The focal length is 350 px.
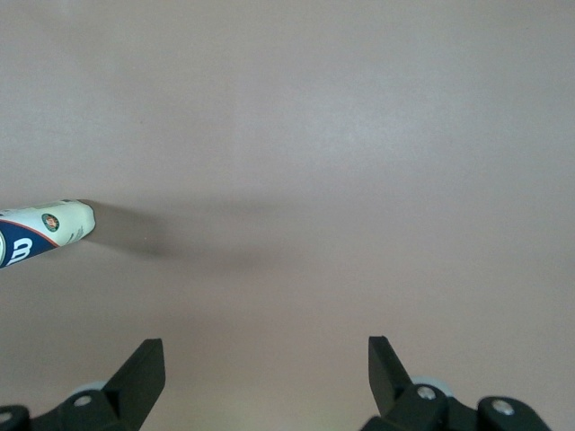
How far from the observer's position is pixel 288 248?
61.6 cm

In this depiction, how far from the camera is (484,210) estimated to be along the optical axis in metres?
0.597

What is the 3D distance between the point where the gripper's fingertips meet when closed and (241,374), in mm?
556

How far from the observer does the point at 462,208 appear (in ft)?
1.960

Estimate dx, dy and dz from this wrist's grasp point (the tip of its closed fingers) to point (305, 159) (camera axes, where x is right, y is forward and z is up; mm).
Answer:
(37, 426, 157)

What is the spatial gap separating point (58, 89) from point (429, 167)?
641 mm

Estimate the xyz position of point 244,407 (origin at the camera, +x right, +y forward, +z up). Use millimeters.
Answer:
(-87, 670, -369)

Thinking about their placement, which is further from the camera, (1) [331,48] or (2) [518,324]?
(2) [518,324]

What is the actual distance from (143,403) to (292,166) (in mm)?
491

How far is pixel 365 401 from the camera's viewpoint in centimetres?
66.0

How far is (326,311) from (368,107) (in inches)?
14.33

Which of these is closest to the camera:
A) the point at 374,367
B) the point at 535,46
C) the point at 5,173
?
the point at 374,367

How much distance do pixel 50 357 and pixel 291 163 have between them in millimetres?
592

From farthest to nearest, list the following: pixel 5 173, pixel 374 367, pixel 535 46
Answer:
pixel 5 173 > pixel 535 46 > pixel 374 367

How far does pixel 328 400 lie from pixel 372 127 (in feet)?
1.681

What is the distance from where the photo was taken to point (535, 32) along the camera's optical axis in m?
0.548

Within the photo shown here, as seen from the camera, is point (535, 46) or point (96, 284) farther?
point (96, 284)

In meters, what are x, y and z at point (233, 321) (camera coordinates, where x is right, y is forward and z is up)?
(-0.104, 0.641, -0.192)

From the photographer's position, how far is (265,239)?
615 mm

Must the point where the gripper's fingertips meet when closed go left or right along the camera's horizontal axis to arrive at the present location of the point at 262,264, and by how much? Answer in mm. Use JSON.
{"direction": "left", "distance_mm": 37}

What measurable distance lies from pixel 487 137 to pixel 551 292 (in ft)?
0.995

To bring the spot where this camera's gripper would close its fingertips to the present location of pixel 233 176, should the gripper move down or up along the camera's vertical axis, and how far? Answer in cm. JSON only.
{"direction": "up", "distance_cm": 12.9}

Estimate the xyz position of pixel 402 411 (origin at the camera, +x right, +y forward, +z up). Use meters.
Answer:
(0.032, 0.098, -0.056)

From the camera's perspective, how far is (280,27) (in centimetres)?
55.6

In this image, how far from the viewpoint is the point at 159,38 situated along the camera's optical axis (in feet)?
1.850

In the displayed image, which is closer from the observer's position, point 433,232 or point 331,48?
point 331,48

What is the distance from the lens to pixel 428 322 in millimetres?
633
